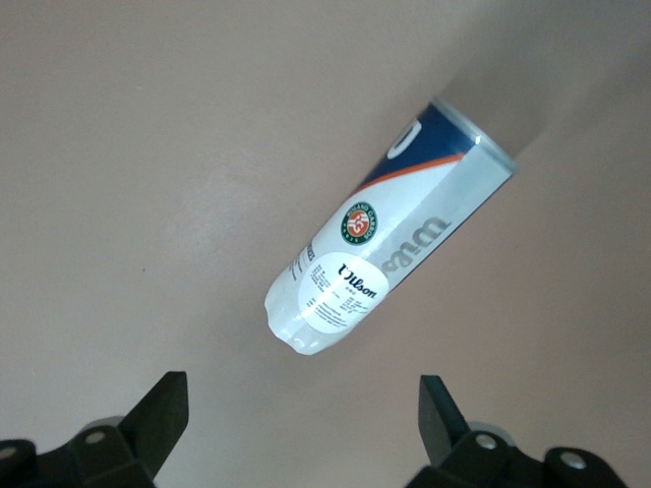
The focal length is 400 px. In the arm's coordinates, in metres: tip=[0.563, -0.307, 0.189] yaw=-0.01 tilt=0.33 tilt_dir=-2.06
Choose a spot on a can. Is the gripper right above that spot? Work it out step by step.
Can: pixel (441, 168)
Where the gripper would land: (340, 271)
Gap right in the image ≈ 0.063 m
Gap up in the image ≈ 0.074 m
Image right, in the arm's axes = (cos(yaw), sin(yaw)) = (cos(-0.01), sin(-0.01)) = (1.000, -0.010)
Image up, in the arm's axes = (-sin(yaw), cos(yaw)) = (0.010, 1.000)
Move = gap right · image right + gap up · image up = 0.063 · (1.000, -0.010) + 0.074 · (0.010, 1.000) = (0.064, 0.073) m
Goal = tip + move = (0.563, -0.307) + (0.064, 0.073) = (0.627, -0.234) m
Length of the move = √(0.064² + 0.073²) = 0.097 m
Lined up (within 0.02 m)? 0.097 ≥ 0.02, so no
